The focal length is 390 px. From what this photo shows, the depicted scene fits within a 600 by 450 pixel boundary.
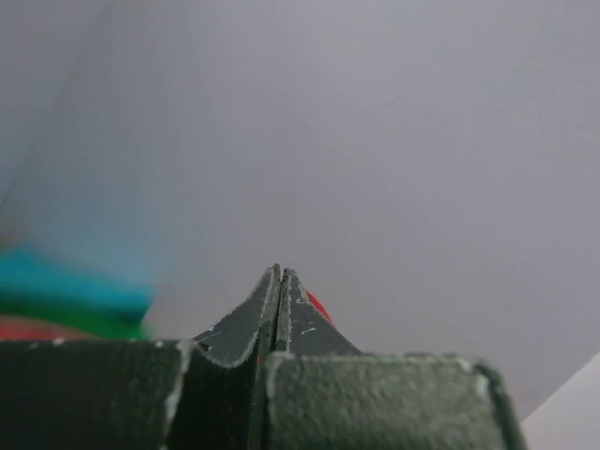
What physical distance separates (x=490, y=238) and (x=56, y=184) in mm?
805

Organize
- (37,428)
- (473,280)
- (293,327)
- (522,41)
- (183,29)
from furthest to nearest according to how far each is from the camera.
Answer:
1. (473,280)
2. (522,41)
3. (183,29)
4. (293,327)
5. (37,428)

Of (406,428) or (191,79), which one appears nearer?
(406,428)

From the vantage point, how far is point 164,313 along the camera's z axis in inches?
29.27

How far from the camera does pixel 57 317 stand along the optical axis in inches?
21.37

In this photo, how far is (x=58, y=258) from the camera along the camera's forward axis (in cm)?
68.8

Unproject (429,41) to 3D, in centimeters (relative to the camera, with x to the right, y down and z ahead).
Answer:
(21.4, -30.3, 63.9)

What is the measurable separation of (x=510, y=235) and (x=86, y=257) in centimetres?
80.7

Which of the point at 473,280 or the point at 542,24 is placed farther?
the point at 473,280

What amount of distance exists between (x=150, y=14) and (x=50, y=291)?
462 mm

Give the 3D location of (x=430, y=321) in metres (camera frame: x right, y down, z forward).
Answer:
(0.277, 0.205, 0.816)

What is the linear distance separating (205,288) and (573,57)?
777 mm

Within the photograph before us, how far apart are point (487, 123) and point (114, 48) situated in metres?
0.638

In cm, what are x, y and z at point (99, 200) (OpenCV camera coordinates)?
(-34.9, -4.2, 67.1)

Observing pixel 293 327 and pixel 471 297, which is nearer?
pixel 293 327

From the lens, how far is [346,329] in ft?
2.633

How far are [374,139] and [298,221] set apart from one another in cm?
20.1

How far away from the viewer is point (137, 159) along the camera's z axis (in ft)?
2.170

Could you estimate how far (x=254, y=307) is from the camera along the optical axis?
10.1cm

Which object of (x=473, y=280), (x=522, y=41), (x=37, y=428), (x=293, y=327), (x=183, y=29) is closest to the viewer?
(x=37, y=428)

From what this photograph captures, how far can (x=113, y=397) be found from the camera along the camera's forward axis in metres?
0.030

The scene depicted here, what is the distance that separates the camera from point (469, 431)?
0.029m

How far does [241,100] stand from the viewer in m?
0.646
